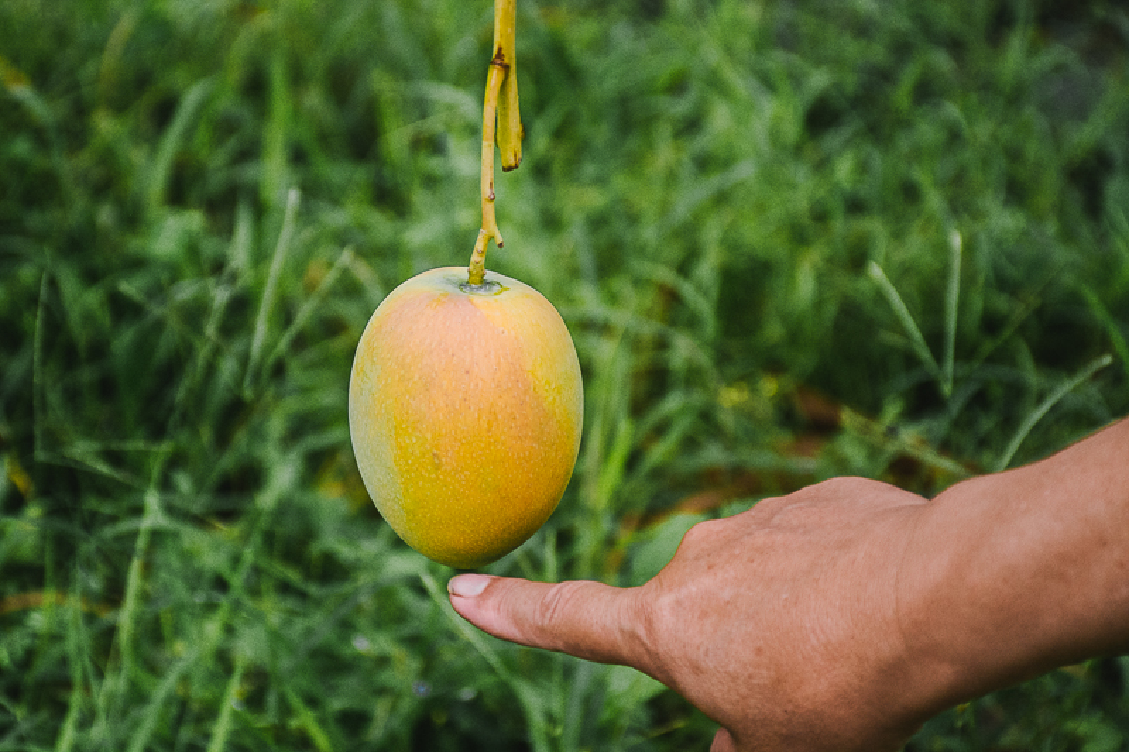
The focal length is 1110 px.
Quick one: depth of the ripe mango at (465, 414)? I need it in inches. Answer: Roughly 15.4 in
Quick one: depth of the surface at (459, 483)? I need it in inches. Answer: Roughly 15.7 in
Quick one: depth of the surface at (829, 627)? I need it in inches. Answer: Roughly 15.3 in
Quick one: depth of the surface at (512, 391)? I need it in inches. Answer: Roughly 15.4 in
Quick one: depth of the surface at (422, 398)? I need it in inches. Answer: Roughly 15.4 in
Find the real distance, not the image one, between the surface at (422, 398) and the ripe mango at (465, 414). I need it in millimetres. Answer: Roughly 16 mm
